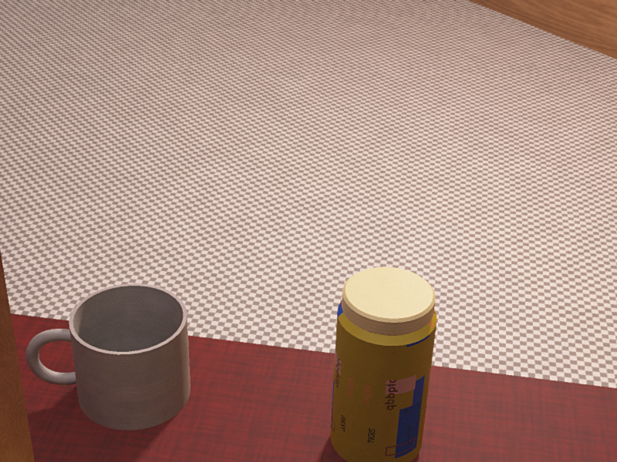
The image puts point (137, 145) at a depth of 261 centimeters.
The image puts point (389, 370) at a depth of 71 centimeters.
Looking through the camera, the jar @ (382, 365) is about 71 centimeters away.
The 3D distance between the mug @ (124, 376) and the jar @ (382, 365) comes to 20 centimeters.
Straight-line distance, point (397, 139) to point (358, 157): 15 centimeters.
